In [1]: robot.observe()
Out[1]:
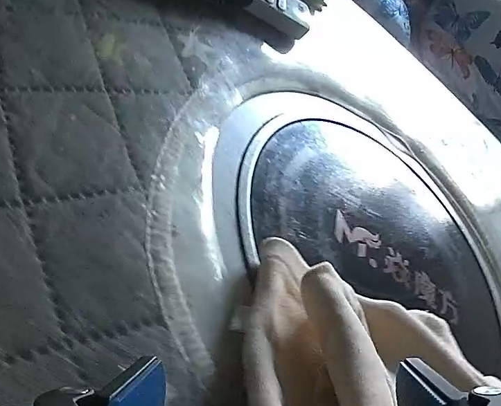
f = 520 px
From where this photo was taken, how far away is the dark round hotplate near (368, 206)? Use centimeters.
32.0 cm.
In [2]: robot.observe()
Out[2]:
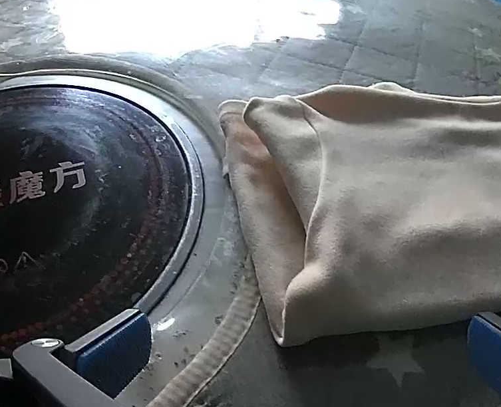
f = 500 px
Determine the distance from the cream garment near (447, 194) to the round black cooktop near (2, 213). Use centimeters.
23.6 cm.
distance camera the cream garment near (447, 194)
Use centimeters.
23.9 cm.
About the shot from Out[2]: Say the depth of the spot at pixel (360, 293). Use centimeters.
18.9 cm.
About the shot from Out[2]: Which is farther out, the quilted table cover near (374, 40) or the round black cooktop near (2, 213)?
The quilted table cover.
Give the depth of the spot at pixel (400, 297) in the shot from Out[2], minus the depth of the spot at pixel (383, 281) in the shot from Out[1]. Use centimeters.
-9.3 cm.
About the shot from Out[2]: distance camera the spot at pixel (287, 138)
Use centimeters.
24.7 cm.
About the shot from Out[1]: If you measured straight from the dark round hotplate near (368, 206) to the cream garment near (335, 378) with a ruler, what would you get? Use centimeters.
16.5 cm.
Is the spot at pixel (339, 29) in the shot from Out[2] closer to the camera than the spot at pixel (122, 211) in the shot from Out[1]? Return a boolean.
False
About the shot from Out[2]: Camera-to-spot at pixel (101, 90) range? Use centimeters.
33.1 cm.
